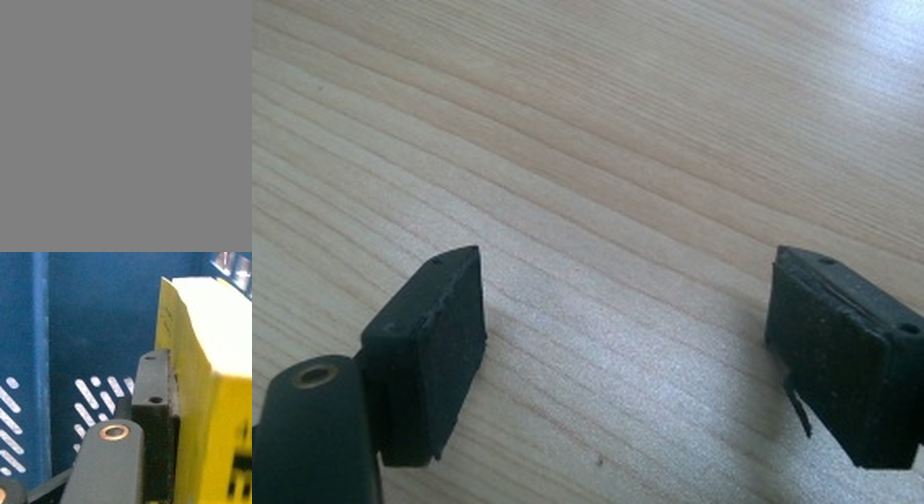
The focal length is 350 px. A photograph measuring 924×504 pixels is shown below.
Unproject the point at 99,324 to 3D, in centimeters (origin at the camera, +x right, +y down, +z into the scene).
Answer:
(-1.4, -3.1, 21.2)

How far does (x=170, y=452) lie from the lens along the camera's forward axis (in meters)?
0.085

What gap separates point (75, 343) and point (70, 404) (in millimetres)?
45

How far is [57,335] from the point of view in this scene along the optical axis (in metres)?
0.213

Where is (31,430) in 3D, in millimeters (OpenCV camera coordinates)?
(-62, 35, 250)

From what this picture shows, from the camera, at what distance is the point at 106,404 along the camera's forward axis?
0.247 m

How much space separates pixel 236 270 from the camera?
15.4 cm

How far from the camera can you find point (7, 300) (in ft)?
0.642

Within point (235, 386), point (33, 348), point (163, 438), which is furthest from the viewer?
point (33, 348)

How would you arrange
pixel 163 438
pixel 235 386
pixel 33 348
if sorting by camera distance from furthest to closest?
1. pixel 33 348
2. pixel 163 438
3. pixel 235 386

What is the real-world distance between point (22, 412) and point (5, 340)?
53mm

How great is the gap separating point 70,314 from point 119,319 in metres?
0.028

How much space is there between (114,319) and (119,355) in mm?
25

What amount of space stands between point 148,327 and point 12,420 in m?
0.108

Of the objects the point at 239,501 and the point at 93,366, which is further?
the point at 93,366

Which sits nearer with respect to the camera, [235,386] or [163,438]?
[235,386]

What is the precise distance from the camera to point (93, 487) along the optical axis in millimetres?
61

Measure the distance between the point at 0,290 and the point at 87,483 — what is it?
0.155 metres

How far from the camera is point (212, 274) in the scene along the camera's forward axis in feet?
0.588

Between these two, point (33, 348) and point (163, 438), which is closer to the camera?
point (163, 438)

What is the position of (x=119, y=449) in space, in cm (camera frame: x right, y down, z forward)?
(-0.1, 1.4, 7.1)

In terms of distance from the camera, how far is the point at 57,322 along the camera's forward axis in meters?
0.209

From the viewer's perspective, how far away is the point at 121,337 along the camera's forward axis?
0.719 feet
